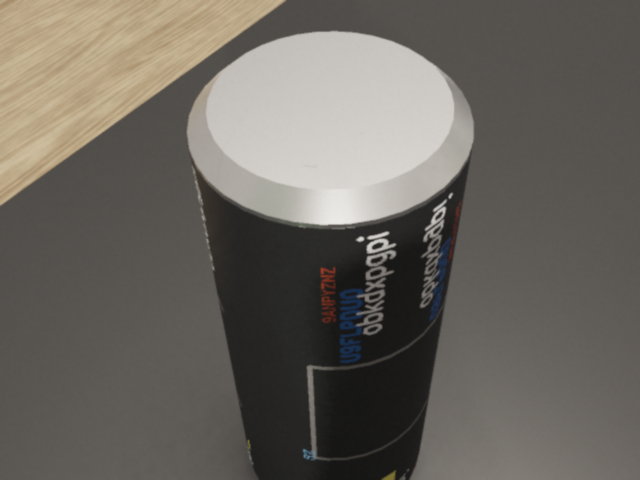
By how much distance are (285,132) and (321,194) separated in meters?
0.016

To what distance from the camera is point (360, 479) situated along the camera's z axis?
201 mm

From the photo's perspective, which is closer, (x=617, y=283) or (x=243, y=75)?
(x=243, y=75)

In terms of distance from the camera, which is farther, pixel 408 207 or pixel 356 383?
pixel 356 383

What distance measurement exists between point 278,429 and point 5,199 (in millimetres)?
1264

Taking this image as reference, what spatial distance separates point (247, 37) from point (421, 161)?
27.8 cm

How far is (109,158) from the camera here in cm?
32.9

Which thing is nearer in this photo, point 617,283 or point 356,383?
point 356,383

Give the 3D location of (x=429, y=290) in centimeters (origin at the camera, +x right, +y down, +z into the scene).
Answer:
(2.2, 1.0, 15.2)

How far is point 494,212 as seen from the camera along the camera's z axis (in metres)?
0.304

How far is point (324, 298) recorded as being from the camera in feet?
0.460

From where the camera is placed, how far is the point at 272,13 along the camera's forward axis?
0.400m

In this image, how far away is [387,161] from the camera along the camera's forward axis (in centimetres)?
12.9

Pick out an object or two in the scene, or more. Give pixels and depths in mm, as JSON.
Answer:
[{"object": "can", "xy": [331, 245], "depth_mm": 129}]

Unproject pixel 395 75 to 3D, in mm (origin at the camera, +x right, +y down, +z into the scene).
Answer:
(14, -31, 145)

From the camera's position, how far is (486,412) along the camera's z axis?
246 mm

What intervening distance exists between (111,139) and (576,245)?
20.0 centimetres

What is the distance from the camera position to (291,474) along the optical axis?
0.202 meters
